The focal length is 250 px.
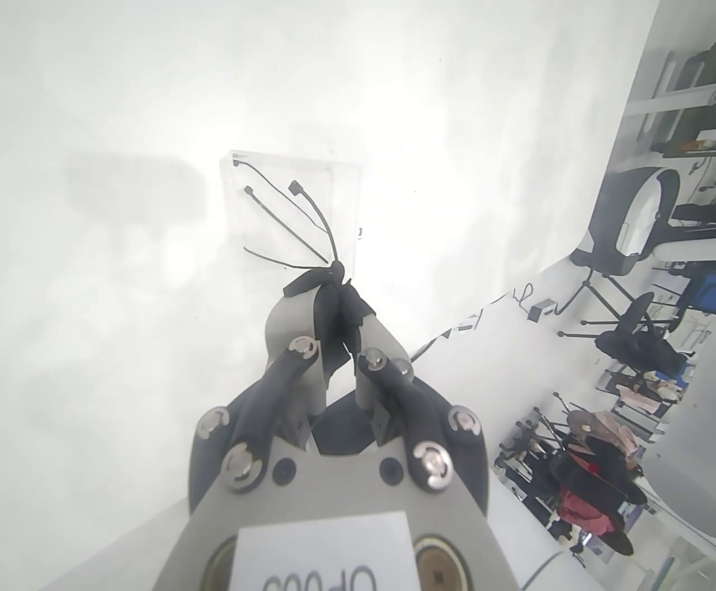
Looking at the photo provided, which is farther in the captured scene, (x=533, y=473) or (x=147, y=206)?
(x=533, y=473)

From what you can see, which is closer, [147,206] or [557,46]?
[147,206]

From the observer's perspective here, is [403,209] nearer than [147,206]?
No

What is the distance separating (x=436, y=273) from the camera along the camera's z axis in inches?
13.12

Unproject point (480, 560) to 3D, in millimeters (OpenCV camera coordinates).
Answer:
(26, 51, 48)

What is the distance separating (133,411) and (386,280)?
0.888 ft

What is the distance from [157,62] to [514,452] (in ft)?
13.39

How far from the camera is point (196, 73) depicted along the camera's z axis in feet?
0.52

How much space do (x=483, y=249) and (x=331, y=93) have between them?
11.25 inches

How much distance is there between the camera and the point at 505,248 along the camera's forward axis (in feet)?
1.28

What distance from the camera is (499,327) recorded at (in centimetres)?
187.7

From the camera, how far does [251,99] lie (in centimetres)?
17.5

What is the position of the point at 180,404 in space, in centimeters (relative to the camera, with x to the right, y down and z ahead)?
(-15.2, 10.3, 23.1)

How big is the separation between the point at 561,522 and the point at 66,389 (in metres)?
4.66

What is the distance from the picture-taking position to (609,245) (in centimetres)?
163.1

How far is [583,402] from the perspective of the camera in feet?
11.86

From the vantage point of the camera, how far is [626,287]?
257.4 centimetres
